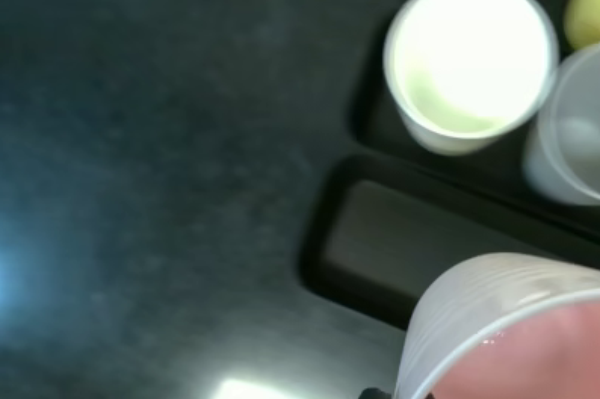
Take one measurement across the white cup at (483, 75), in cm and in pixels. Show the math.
Actual span ≈ 8.0 cm
Edges: (384, 75), (555, 75)
Span in pixels = 555 - 384 = 171 px
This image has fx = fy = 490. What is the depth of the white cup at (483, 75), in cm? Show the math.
Distance from the camera = focal length * actual span / span in pixels = 490 * 8.0 / 171 = 22.9 cm
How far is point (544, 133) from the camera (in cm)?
22.7
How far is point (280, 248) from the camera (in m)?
0.321
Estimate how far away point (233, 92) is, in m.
0.326
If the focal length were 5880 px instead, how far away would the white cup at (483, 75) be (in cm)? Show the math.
Distance from the camera = focal length * actual span / span in pixels = 5880 * 8.0 / 171 = 275.1 cm
